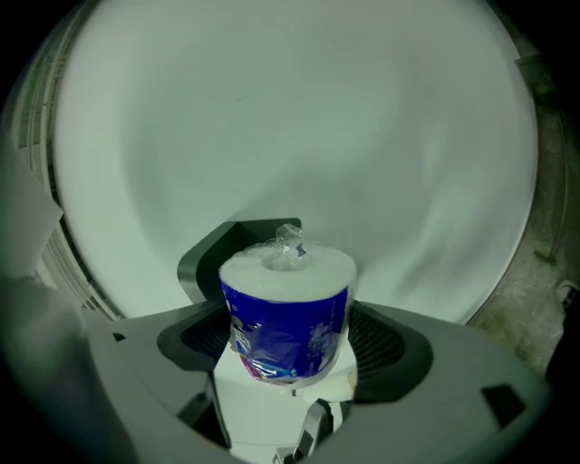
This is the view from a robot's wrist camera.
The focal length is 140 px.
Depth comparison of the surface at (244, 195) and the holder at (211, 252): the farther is the surface at (244, 195).
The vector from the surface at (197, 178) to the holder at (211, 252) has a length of 10.0 centimeters.
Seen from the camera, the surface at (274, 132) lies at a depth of 12.0 centimeters.
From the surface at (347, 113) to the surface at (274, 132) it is 7.7 centimeters.
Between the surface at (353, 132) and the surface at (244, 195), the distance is 13.7 centimeters.
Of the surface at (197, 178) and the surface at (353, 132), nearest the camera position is the surface at (353, 132).
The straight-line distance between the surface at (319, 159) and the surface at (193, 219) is 18.0 centimeters.
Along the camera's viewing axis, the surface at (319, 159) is 12.9 centimeters out.
